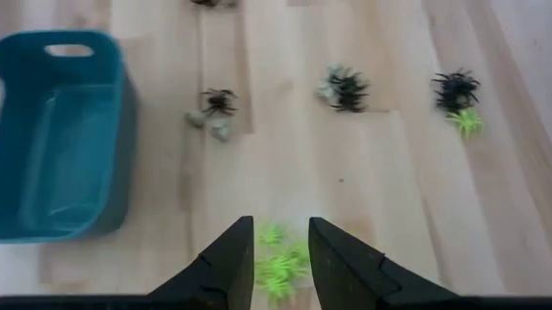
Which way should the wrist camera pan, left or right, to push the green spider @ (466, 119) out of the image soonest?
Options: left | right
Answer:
left
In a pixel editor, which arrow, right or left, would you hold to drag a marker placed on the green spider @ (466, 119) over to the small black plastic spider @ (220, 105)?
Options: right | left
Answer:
left
